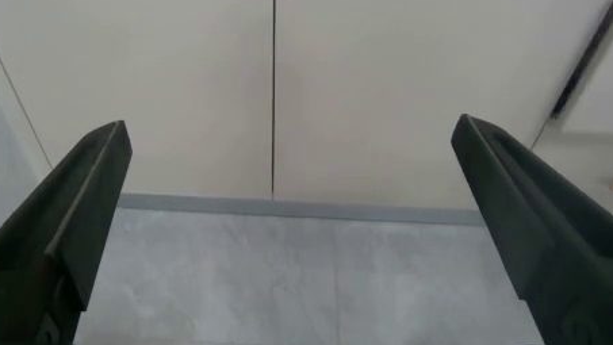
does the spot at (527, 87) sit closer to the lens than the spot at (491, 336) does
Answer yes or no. yes
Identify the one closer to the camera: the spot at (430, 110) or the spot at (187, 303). the spot at (430, 110)
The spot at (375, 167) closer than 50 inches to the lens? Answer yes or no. yes
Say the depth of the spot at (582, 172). 30.0 inches
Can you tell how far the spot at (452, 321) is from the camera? 31.5 inches
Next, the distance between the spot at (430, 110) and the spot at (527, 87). 5.1 inches
